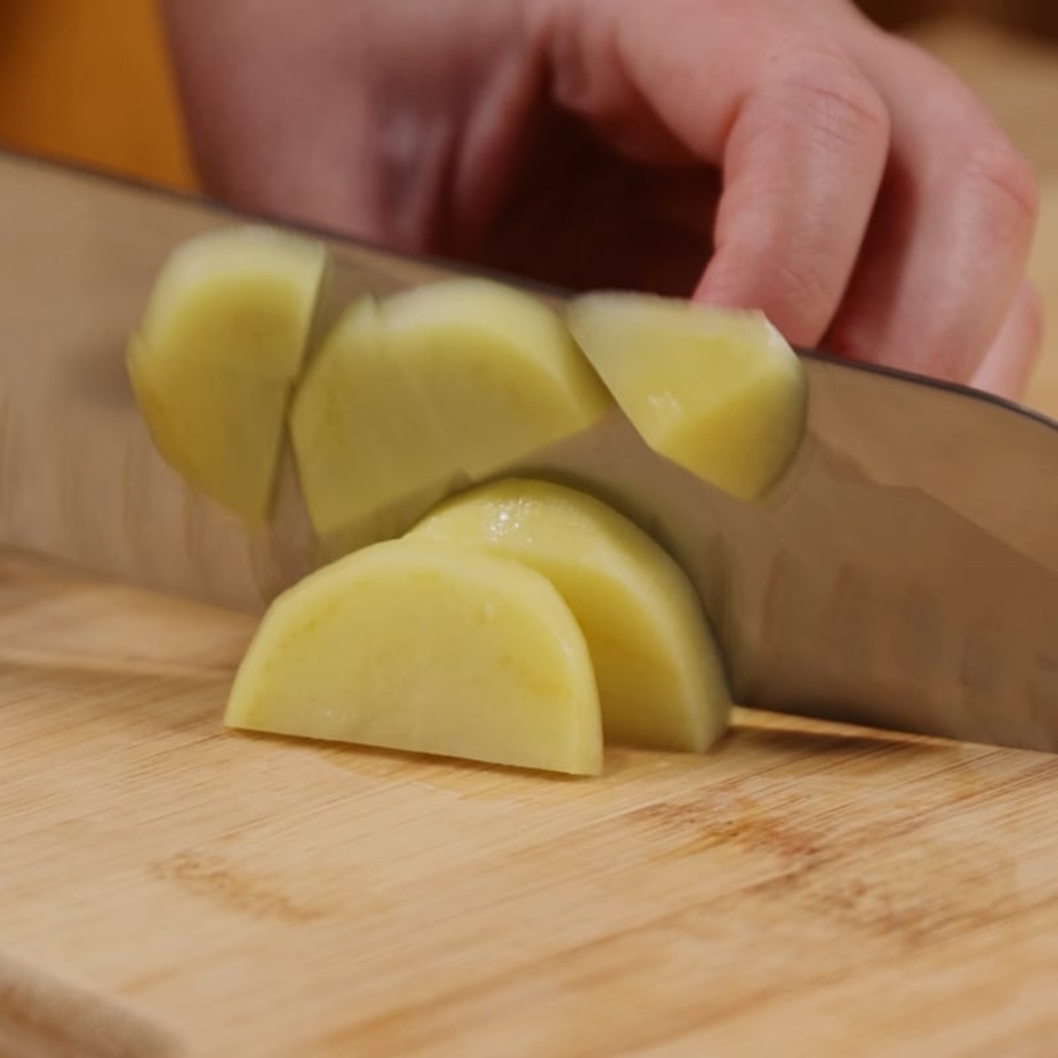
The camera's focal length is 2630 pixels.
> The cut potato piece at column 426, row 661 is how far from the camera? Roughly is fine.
Maybe 35 cm.
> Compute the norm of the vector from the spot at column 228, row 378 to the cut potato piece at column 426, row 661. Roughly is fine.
It comes to 5 cm.
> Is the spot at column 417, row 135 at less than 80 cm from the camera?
Yes.
